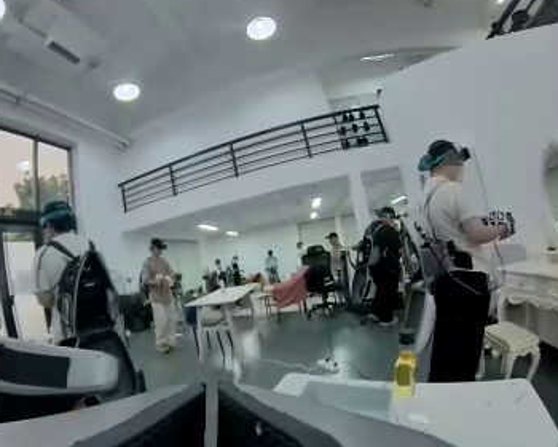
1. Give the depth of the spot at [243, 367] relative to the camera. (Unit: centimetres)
225.7
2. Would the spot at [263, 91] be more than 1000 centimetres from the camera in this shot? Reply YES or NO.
NO
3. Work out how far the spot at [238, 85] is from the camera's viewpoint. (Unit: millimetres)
5101
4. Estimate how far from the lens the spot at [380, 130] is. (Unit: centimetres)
469.4
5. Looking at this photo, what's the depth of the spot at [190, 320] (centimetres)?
248.0
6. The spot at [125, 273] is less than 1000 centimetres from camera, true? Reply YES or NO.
YES
